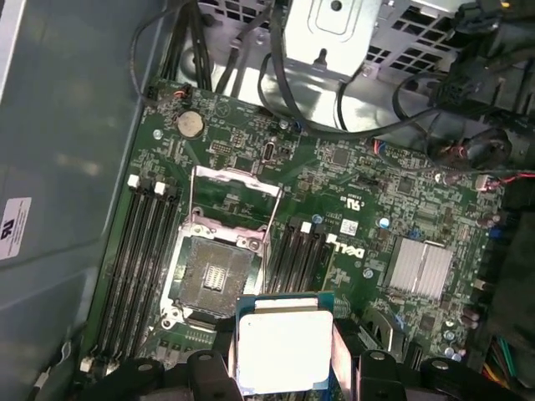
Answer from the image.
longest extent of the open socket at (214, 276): 5 in
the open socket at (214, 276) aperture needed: 3 in
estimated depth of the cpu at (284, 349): 6 in
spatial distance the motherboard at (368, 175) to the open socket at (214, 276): 6 in
